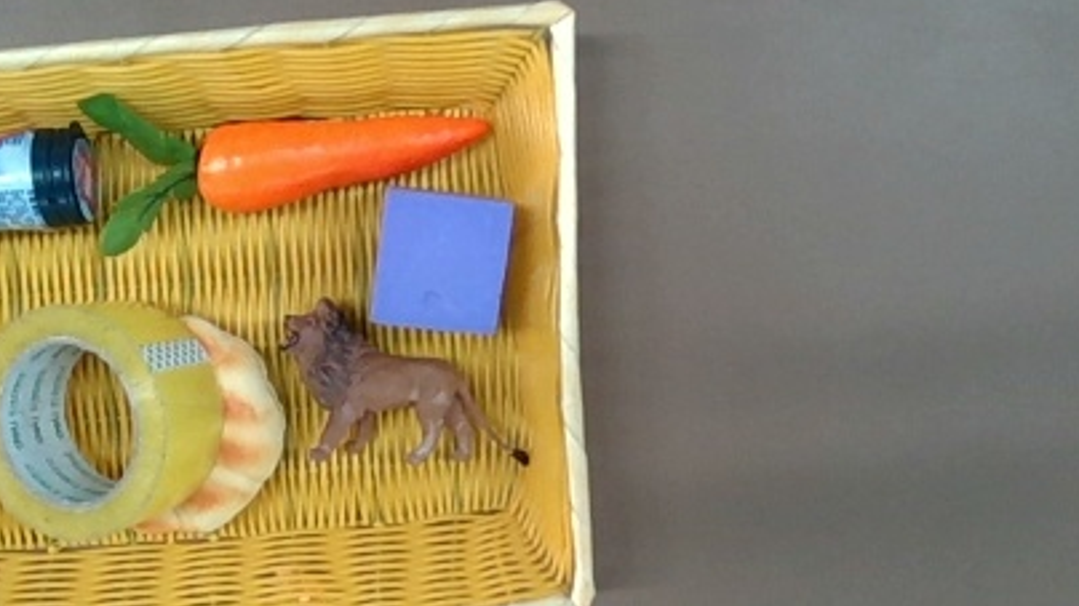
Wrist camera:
After swapping the brown lion toy located at (356, 380) with the tape located at (36, 465), is the tape located at (36, 465) on the right or left side of the brown lion toy located at (356, 380), as seen by the camera? right
If a lidar swept both from the same distance, which of the tape located at (36, 465) or the purple cube located at (444, 244) would it hit with fewer beams? the purple cube
If you extend the line from the purple cube located at (444, 244) through the orange carrot located at (255, 164) beyond the orange carrot located at (255, 164), does it keep heading left or right horizontally? left
To help a person at the camera spot the orange carrot located at (255, 164), should I tell them it's left or right of the purple cube located at (444, 244)? left
If the image were rotated 180 degrees in its own plane, which side of the brown lion toy located at (356, 380) would the tape located at (36, 465) be on, left or right? right
If only a small patch of counter is free, is the tape located at (36, 465) the worse one to put there rather than the purple cube located at (444, 244)? yes
